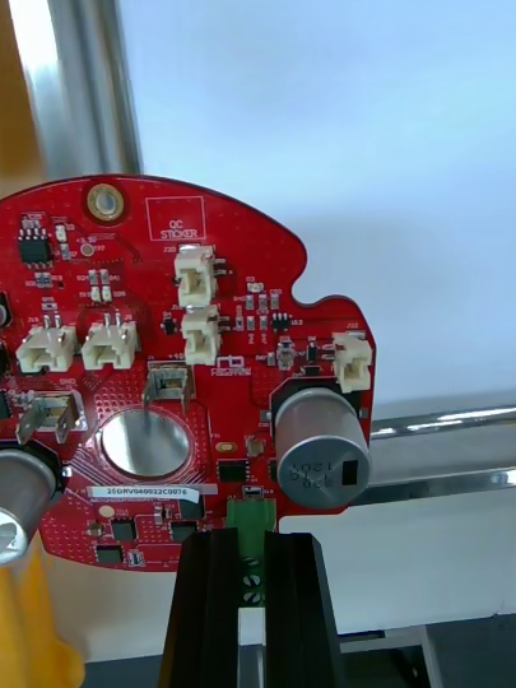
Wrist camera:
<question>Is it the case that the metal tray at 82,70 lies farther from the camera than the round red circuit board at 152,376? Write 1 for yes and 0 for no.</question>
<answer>1</answer>
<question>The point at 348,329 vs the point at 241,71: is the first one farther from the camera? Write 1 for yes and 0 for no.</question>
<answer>0</answer>
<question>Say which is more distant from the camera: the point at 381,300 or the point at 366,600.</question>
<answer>The point at 366,600</answer>
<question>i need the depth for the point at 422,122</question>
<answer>About 18.5 centimeters</answer>
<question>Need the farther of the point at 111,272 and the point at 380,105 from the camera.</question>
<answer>The point at 380,105</answer>
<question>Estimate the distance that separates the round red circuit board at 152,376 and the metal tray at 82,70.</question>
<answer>About 12.0 centimeters</answer>
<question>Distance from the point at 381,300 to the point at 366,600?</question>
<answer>About 18.4 centimeters</answer>
